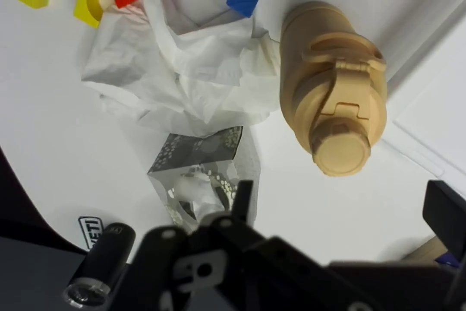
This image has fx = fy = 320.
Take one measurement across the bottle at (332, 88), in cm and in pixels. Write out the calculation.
True size ≈ 8.3 cm
Edges: (279, 88), (386, 89)
Size in the image = √((386 − 279)² + (89 − 88)²) = 107 px
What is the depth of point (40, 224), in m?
1.51
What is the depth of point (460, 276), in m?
0.08
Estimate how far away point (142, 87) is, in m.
0.38
